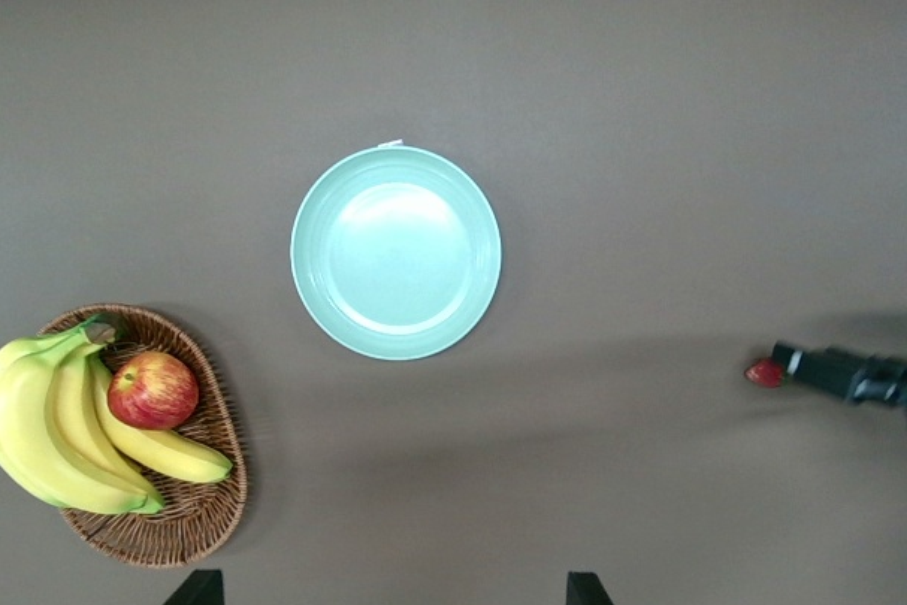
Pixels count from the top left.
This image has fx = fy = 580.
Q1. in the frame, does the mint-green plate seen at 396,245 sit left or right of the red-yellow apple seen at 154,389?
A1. Right

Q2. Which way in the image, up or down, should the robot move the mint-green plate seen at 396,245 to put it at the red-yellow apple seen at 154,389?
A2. Down

